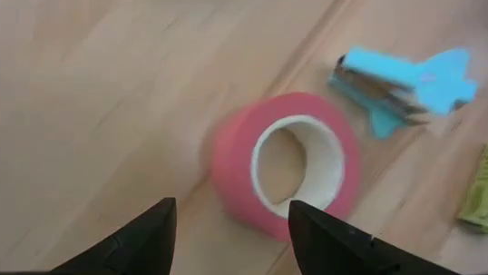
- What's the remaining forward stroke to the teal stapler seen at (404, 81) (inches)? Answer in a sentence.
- The approach depth from the fingertips to the teal stapler seen at (404, 81) is about 1.7 in.
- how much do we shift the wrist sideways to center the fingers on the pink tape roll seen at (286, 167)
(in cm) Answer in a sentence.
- The sideways correction needed to align the end effector with the pink tape roll seen at (286, 167) is 3.6 cm right.
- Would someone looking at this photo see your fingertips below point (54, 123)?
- Yes.
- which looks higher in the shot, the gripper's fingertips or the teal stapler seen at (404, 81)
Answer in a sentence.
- In the shot, the teal stapler seen at (404, 81) appears higher than the gripper's fingertips.
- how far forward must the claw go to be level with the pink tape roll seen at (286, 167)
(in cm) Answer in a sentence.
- Measured along the approach axis, the fingertips are short of the pink tape roll seen at (286, 167) by 6.5 cm.
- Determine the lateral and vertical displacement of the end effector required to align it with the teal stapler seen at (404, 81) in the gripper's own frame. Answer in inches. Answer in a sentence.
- To line the gripper up with the teal stapler seen at (404, 81) in its own frame, it should move 3.2 in right and 1.7 in up.
